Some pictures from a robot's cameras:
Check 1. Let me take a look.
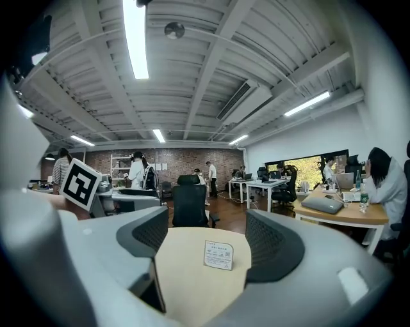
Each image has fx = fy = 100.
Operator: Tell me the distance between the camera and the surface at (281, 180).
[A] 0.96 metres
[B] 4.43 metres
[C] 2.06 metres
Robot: [C]
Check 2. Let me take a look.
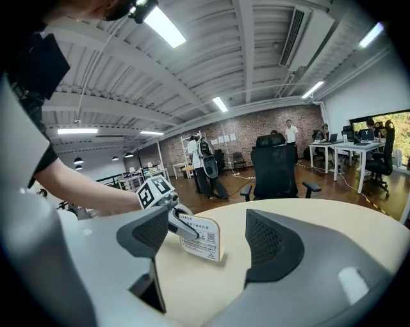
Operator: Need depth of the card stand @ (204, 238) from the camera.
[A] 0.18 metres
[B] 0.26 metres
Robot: [A]
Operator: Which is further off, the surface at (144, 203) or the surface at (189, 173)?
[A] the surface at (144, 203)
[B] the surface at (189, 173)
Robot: [B]
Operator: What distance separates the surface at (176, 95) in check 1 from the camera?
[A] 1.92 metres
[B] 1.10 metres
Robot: [A]
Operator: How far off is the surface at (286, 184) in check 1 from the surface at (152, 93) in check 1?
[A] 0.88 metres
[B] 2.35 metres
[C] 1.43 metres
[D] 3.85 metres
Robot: [D]
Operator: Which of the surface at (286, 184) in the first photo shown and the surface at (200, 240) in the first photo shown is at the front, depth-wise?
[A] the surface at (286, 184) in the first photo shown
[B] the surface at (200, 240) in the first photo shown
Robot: [B]
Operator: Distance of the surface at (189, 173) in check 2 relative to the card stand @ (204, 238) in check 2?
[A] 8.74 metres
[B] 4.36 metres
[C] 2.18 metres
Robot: [B]
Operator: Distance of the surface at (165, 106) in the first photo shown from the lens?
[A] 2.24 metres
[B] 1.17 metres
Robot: [A]
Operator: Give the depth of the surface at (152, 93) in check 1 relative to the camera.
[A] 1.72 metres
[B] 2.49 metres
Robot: [A]
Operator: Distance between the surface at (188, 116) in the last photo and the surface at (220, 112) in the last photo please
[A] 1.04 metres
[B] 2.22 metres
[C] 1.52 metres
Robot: [C]
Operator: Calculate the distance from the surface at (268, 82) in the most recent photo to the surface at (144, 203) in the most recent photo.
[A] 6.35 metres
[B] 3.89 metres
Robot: [B]
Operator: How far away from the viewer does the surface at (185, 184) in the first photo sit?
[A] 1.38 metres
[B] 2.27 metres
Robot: [A]
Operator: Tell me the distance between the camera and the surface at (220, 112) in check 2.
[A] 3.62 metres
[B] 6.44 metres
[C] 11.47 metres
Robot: [A]
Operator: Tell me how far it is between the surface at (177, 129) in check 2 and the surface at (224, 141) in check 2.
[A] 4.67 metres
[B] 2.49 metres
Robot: [B]
